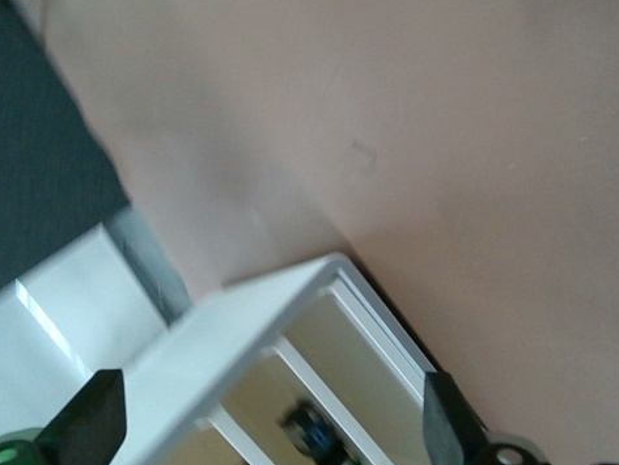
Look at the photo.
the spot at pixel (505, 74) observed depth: 23.0 cm.
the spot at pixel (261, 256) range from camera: 54.9 cm.
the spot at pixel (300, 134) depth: 36.6 cm.
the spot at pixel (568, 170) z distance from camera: 23.8 cm.
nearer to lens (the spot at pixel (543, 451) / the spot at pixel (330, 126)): The spot at pixel (330, 126).
